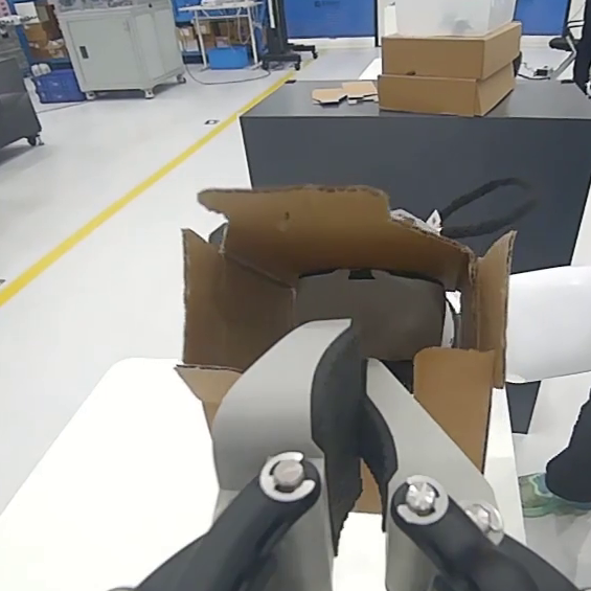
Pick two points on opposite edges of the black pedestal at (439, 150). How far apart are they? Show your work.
Actual span ≈ 72.0 cm
Edge pixels: (258, 104), (589, 189)
Span in the image = √((589 - 258)² + (189 - 104)²) = 342 px
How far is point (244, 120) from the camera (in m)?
1.027
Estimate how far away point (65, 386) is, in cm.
171.7
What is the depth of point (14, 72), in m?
3.600
